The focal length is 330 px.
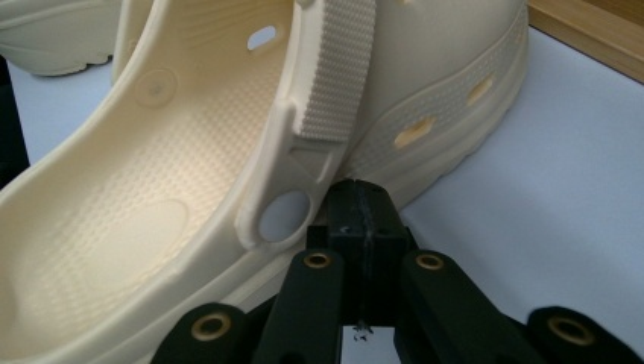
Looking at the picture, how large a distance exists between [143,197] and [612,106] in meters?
0.213

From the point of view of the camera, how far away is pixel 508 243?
5.14 inches

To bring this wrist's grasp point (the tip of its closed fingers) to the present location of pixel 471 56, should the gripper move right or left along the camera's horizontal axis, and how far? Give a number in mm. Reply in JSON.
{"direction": "right", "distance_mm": 43}

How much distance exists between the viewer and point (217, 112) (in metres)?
0.149

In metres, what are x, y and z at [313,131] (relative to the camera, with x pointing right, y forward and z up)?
(-0.002, 0.082, 0.012)

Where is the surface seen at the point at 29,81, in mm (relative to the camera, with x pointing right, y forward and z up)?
(-209, 234, 72)

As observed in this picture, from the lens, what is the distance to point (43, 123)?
210 millimetres

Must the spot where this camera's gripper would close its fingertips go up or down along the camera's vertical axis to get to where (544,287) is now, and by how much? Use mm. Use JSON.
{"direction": "down", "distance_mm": 33}

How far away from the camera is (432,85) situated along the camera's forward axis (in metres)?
0.102

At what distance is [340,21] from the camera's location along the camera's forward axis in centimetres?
7.2

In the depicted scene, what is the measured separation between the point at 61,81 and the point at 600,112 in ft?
1.049

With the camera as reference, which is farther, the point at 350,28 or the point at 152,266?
the point at 152,266

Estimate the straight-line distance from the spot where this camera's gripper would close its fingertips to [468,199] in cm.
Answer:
6.1

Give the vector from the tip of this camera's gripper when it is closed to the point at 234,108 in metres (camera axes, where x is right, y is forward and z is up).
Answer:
(-0.048, 0.038, 0.040)

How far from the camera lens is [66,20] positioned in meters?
0.193

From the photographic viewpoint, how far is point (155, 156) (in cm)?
14.3

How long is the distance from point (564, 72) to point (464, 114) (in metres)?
0.081

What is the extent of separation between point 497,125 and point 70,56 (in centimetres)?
25.4

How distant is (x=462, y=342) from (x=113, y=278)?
0.134 meters

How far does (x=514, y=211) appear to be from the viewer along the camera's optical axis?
0.136 m

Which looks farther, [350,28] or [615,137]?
[615,137]

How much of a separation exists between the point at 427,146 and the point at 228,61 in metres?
0.093

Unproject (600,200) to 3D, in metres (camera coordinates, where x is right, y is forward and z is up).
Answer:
(0.112, 0.132, -0.008)

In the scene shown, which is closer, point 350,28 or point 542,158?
point 350,28

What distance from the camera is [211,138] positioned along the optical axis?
0.148 meters
